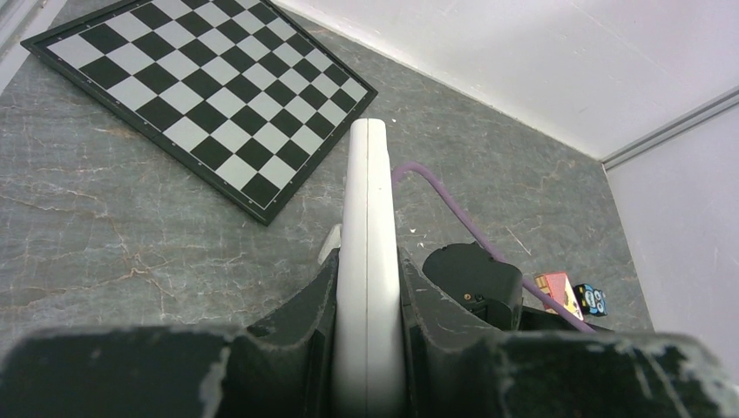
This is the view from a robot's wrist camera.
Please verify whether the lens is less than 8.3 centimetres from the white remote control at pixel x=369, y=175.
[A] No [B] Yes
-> A
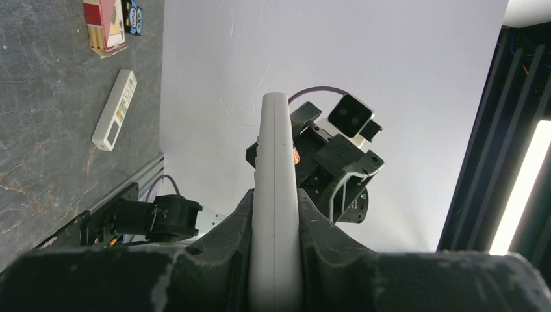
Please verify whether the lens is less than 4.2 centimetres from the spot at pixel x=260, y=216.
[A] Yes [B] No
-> B
